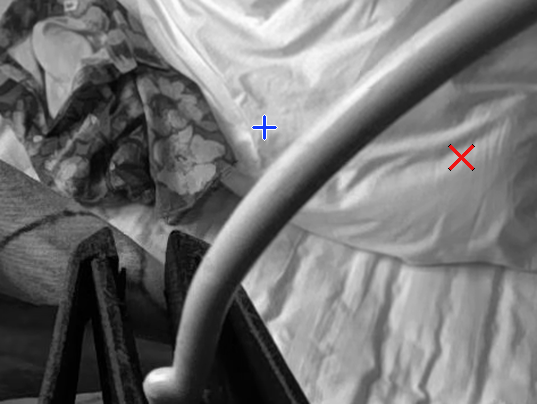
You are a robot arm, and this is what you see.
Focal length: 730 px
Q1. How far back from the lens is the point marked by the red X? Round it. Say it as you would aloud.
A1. Ninety-six centimetres

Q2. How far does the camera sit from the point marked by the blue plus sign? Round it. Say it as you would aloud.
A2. Ninety-six centimetres

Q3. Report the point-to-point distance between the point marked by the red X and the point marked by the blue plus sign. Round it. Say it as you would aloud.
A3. Twenty-three centimetres

